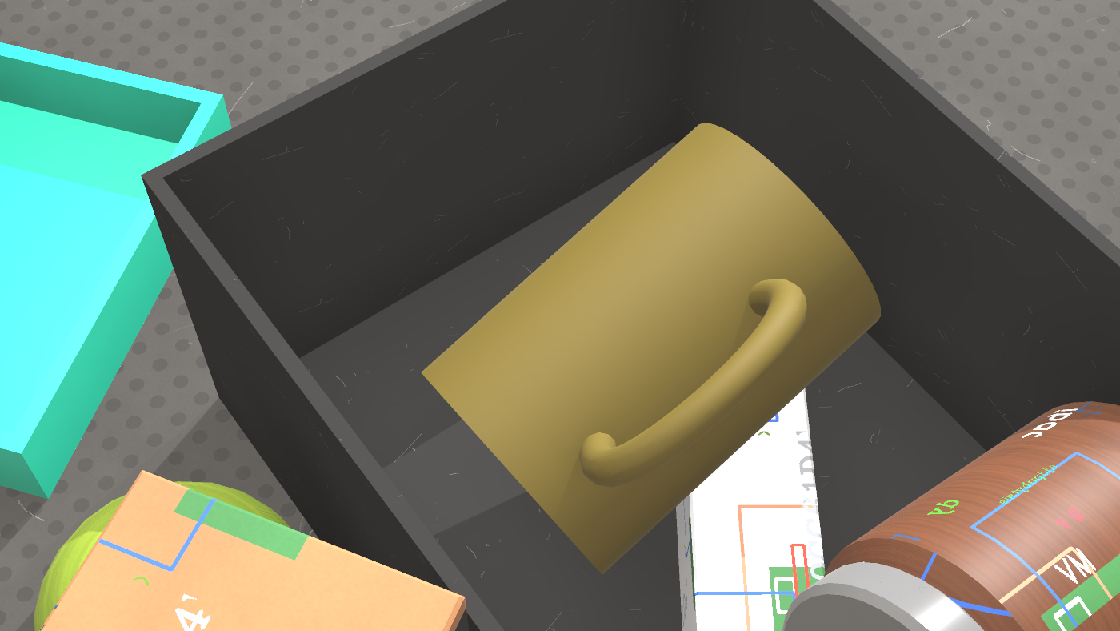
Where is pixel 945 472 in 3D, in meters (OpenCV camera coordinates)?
(0.127, 0.052, 0.502)

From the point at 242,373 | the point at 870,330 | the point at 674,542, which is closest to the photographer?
the point at 242,373

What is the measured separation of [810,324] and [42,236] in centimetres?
29.2

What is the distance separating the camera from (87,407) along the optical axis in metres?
0.509

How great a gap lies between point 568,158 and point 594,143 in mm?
12

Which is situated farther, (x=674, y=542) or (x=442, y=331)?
(x=442, y=331)

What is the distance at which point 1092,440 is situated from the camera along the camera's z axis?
398 mm

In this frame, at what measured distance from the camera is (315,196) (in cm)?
46.7

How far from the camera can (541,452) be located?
0.406 m

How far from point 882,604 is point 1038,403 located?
0.138 meters

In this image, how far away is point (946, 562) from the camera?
362 millimetres

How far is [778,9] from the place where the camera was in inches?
18.78

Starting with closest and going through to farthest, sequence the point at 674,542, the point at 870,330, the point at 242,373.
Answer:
the point at 242,373 → the point at 674,542 → the point at 870,330

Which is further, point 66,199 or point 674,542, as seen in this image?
point 66,199

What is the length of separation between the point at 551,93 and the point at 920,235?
0.425 feet

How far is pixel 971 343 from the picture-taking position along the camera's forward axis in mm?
482

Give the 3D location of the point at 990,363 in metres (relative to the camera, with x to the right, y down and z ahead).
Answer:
(0.135, 0.015, 0.479)

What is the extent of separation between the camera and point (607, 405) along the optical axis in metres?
0.408

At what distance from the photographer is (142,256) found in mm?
522

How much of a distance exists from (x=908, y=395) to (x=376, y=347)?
0.602 ft

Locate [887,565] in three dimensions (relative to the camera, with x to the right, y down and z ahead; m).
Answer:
(0.080, 0.061, 0.373)

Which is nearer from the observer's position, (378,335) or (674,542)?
(674,542)

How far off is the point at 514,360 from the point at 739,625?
0.097 m
